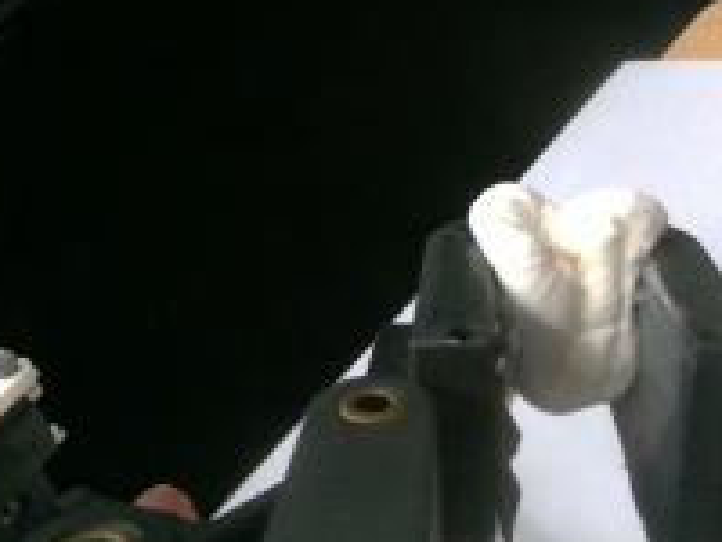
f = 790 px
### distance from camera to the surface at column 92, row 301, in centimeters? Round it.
102 centimeters

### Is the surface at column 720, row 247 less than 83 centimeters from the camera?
Yes

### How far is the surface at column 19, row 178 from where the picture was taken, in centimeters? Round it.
97 centimeters

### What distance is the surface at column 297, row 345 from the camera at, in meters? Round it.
1.09 meters

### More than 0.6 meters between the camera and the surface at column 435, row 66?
Yes

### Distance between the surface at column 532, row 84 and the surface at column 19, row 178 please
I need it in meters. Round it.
0.67 meters

